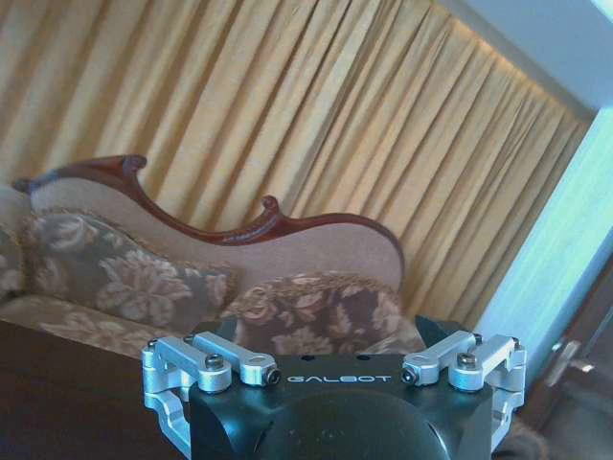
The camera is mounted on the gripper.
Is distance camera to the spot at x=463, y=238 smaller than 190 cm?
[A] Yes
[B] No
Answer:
B
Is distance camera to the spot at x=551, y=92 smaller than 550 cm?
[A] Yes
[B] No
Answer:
A
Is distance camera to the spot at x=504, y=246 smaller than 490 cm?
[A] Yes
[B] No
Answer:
A
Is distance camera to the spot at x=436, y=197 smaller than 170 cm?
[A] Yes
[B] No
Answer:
B
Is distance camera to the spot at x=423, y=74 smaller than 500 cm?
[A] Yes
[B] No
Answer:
A
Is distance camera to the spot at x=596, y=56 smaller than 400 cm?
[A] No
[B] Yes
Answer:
B
